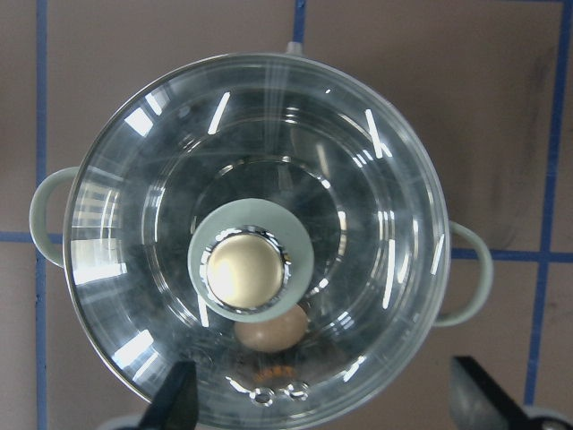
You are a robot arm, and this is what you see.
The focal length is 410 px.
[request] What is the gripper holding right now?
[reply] Nothing, it is empty
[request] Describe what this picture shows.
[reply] A round, clear glass-like lid or vessel with pale handles at its sides and a pale round piece in the middle sits on a brownish surface with blue lines, with dark gripper fingertips at the bottom corners.
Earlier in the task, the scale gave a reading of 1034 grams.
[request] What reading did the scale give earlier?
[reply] The scale read 1034 grams.
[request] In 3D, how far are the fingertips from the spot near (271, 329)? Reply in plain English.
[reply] The straight-line distance between the gripper tips and the spot near (271, 329) is 16.6cm.
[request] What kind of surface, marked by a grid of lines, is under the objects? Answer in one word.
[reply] Tiles
